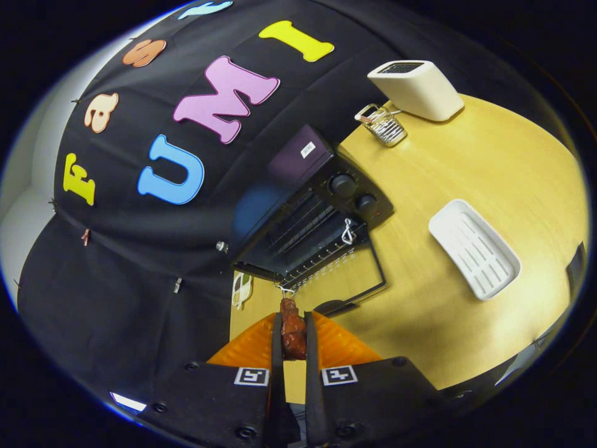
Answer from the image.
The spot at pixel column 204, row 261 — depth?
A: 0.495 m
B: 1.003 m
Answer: B
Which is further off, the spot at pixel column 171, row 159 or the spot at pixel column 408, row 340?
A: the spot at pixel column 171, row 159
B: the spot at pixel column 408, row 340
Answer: A
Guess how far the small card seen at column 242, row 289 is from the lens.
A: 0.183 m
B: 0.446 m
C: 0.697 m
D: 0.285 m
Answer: C
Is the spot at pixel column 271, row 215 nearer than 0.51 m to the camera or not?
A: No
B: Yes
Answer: B
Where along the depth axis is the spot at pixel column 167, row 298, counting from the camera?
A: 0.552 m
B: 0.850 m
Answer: B
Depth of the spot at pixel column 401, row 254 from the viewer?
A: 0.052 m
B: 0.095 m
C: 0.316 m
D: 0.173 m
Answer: C
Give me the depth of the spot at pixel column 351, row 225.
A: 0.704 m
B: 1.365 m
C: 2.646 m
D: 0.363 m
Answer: D
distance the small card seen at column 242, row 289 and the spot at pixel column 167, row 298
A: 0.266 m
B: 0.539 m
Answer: B
